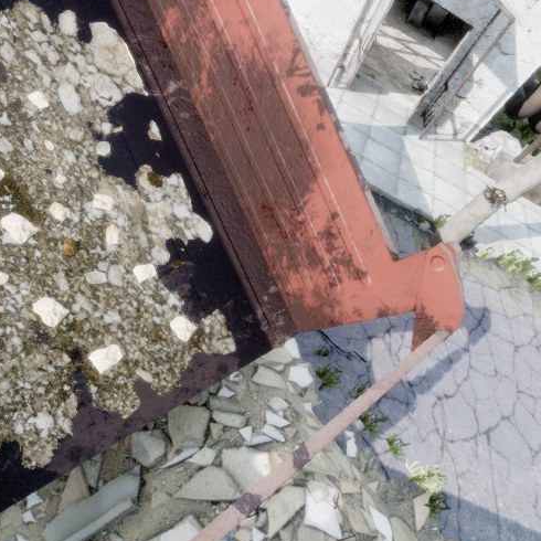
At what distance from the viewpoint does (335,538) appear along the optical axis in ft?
9.73

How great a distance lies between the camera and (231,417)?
3750 millimetres

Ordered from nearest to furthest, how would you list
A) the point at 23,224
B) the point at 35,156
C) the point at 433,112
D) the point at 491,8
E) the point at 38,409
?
1. the point at 38,409
2. the point at 23,224
3. the point at 35,156
4. the point at 491,8
5. the point at 433,112

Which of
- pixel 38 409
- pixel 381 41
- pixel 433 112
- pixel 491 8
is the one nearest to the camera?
pixel 38 409

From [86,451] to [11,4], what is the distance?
340cm

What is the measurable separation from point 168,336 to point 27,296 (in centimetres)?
98

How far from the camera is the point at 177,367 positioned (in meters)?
2.76

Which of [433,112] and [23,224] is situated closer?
[23,224]

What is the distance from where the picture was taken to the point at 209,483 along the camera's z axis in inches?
125

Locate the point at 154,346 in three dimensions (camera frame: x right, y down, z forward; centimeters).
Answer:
(-90, 60, 272)

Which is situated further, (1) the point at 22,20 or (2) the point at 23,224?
(1) the point at 22,20

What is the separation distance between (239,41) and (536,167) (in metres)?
5.49

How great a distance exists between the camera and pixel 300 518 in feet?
9.74

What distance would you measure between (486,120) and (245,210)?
413 inches

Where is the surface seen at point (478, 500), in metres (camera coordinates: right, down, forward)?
(2.89, 3.21, 4.60)

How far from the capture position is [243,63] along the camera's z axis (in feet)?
9.45

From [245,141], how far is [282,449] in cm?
303

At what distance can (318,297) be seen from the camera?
3.08 meters

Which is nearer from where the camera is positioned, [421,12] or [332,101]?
[332,101]

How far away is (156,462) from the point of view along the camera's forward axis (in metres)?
3.34

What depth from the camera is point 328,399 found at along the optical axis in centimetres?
466

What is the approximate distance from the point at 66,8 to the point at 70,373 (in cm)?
299

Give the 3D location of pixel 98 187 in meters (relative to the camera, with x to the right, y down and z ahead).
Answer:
(-1.34, -0.63, 2.85)
